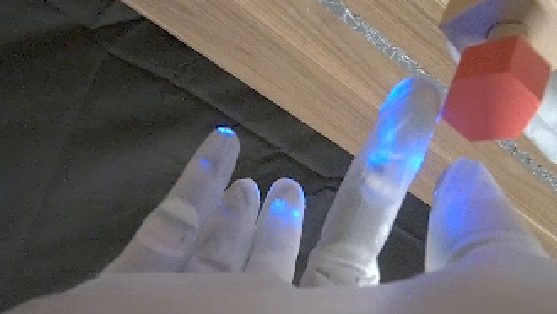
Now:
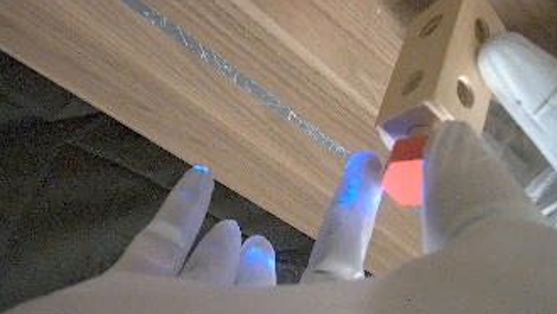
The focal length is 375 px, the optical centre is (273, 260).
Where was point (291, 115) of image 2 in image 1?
[346, 15]
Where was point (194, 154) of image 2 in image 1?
[239, 65]
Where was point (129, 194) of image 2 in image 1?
[172, 111]
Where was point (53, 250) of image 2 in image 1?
[99, 168]
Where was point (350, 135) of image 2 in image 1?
[415, 39]
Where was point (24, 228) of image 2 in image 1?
[71, 145]
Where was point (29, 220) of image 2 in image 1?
[75, 136]
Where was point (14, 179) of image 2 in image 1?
[58, 93]
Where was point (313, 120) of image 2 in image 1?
[372, 21]
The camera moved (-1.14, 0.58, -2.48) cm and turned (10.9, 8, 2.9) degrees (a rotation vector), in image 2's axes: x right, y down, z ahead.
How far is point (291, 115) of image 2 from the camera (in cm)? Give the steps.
In image 1: (346, 15)
Lens distortion: small, but non-square pixels can throw off triangulation
Estimated depth ≈ 38.5 cm
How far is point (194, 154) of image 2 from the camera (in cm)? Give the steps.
In image 1: (239, 65)
Lens distortion: small, but non-square pixels can throw off triangulation
Estimated depth ≈ 54.7 cm
